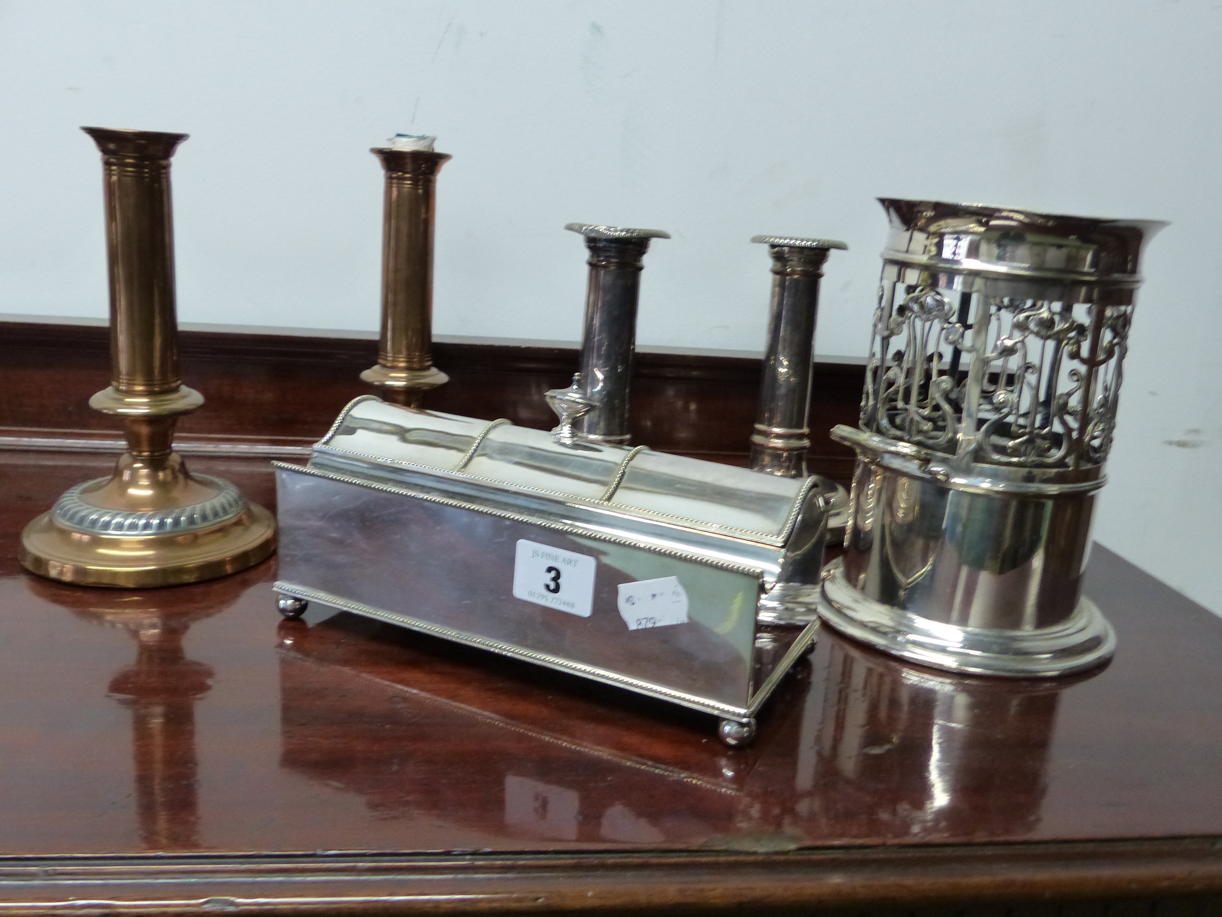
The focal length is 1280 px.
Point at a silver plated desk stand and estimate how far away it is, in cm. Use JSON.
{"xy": [553, 551], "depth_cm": 50.6}
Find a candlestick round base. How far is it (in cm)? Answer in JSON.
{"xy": [148, 533], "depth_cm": 58.8}
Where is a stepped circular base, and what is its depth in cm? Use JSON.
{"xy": [967, 641], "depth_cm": 55.9}
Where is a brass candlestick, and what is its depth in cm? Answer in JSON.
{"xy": [148, 406], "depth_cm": 58.9}
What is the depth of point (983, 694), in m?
0.540
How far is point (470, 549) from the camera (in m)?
0.524
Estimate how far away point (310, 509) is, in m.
0.552
